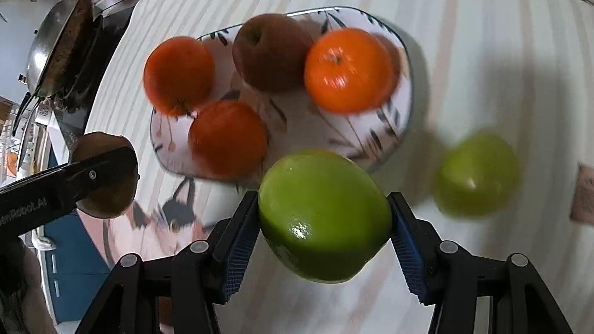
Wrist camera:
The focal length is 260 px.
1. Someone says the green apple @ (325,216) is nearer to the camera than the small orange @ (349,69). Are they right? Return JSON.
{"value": "yes"}
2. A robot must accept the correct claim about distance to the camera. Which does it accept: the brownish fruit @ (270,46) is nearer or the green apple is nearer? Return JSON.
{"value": "the green apple is nearer"}
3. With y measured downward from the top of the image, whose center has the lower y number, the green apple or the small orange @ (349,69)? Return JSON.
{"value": "the small orange"}
